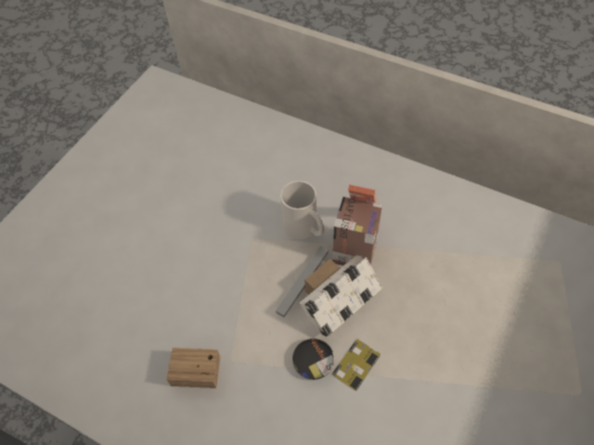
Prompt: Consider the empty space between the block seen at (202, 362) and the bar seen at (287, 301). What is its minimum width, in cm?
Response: 13.4 centimeters

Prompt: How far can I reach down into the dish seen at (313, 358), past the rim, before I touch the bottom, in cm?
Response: 1.1 centimeters

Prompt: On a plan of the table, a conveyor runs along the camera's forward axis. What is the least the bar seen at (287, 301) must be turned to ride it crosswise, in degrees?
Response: 58 deg

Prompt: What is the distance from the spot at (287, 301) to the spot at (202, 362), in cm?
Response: 19.9 centimeters

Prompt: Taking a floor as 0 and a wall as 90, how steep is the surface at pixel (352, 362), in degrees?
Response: 0 deg

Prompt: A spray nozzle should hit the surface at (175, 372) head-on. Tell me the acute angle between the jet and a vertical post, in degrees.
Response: 0 deg

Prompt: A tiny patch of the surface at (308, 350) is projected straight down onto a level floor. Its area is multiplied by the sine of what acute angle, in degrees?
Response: 90 deg

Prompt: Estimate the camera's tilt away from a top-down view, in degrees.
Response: 34 deg

